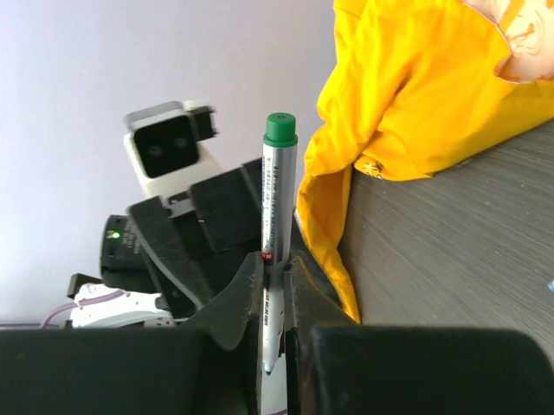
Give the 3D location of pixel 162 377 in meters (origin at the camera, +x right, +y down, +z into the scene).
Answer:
(-0.010, 0.014, 0.031)

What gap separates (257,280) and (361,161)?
0.496 metres

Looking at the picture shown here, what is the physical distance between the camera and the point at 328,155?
593mm

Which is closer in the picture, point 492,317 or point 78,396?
point 78,396

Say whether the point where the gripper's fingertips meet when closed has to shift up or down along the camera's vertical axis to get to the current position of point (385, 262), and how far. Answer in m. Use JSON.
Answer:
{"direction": "down", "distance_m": 0.061}

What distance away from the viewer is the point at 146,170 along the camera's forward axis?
258mm

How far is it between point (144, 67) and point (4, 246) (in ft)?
1.704

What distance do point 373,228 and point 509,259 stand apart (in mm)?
245

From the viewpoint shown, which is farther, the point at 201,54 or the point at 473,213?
the point at 201,54

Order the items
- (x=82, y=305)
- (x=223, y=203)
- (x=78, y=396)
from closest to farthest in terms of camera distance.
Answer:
(x=78, y=396), (x=223, y=203), (x=82, y=305)

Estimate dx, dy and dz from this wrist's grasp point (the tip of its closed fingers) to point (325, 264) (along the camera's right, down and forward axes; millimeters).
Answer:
(84, 78, 482)

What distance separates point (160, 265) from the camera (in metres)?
0.213

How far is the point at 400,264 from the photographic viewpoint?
516 mm

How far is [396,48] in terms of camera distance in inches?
18.54

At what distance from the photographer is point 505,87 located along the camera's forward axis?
317mm

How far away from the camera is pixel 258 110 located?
86.6 centimetres

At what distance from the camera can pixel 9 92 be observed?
73.3cm

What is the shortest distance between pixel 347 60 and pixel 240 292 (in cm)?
52.2

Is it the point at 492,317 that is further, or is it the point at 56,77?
the point at 56,77

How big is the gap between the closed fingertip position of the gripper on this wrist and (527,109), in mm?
305

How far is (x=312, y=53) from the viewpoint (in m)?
0.843

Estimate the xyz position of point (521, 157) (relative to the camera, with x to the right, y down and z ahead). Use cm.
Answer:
(23.9, -4.8, 36.0)

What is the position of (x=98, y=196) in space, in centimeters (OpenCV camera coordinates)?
(-40.7, -2.4, 85.5)

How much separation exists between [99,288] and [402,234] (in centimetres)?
40.6

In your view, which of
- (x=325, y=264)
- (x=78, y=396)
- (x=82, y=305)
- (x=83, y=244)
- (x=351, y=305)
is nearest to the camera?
(x=78, y=396)

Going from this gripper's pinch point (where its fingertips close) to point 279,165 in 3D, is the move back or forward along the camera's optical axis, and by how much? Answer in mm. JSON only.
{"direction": "back", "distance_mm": 39}

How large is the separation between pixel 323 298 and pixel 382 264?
491mm
